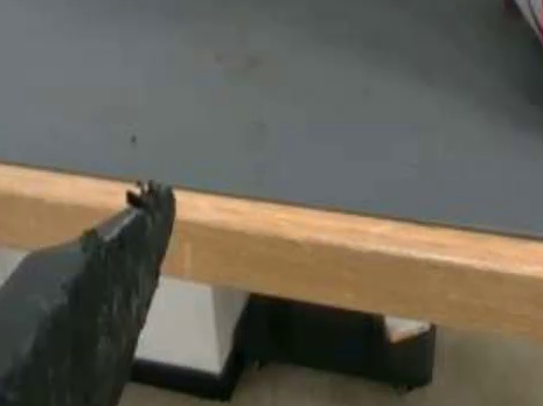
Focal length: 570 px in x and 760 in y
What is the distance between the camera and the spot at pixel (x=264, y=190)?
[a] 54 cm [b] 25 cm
[b] 25 cm
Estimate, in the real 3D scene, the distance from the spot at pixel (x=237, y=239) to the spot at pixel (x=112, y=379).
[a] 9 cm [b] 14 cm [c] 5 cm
[b] 14 cm
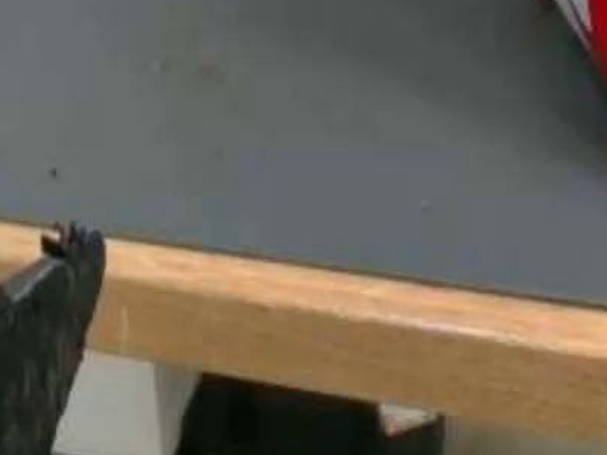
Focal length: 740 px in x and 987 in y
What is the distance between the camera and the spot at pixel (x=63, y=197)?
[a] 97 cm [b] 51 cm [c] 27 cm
[c] 27 cm
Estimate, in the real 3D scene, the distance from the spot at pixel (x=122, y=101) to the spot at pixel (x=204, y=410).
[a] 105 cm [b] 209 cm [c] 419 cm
[a] 105 cm
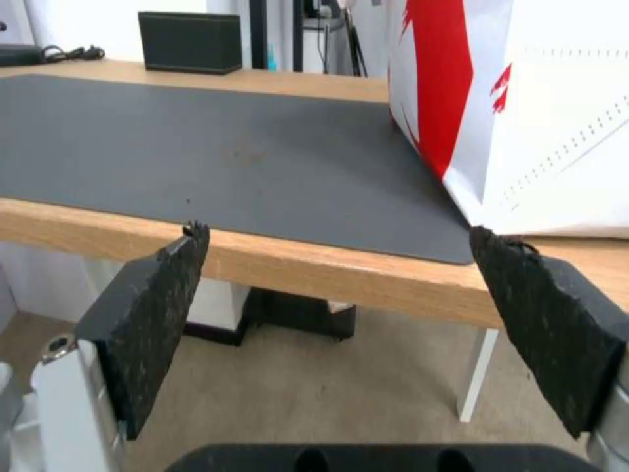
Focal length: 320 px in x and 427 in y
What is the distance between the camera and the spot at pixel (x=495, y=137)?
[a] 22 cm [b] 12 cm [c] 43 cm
[a] 22 cm
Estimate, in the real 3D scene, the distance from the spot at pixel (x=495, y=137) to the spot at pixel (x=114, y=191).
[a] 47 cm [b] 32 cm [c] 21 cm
[b] 32 cm
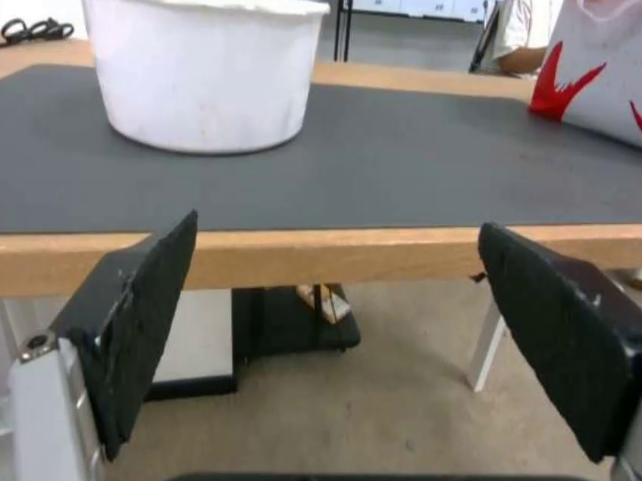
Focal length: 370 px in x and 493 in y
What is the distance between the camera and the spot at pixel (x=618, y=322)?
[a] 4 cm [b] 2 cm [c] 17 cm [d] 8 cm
[d] 8 cm
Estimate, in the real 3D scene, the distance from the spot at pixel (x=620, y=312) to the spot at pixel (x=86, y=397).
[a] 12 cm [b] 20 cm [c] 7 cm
[a] 12 cm
